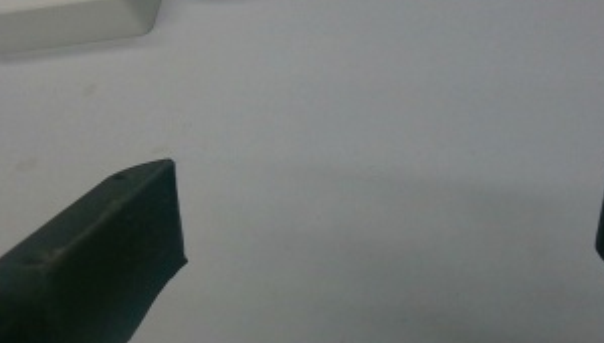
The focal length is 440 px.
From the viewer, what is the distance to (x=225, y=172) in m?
0.174

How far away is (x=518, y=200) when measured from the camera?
14.3 cm

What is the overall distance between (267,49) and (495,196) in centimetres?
12.2

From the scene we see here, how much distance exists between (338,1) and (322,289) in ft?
0.471

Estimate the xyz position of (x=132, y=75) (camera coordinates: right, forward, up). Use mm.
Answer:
(-80, 215, 46)

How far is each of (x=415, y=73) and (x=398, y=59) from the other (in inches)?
0.44

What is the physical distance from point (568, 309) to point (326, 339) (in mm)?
72

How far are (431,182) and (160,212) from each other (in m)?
0.100

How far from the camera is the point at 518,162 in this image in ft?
0.494

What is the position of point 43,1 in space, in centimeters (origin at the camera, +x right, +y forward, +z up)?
(-12.3, 21.9, 8.2)

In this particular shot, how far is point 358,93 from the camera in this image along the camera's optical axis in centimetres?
18.2

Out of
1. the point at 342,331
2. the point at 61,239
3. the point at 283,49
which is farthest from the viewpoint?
the point at 283,49

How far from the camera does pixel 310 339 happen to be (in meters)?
0.135

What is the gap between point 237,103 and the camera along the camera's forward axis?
0.629 feet

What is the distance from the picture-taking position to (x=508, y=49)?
178mm

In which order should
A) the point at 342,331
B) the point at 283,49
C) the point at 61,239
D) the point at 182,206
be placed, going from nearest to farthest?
the point at 61,239 < the point at 342,331 < the point at 182,206 < the point at 283,49

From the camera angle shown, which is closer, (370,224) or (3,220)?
(370,224)

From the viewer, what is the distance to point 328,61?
0.195 meters

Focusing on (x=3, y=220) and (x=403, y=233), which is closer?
(x=403, y=233)

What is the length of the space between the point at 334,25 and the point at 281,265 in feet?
0.387

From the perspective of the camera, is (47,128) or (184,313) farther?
(47,128)

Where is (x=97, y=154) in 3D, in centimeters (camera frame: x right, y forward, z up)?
(-8.4, 19.2, 0.8)

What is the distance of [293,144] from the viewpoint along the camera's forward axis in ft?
0.573
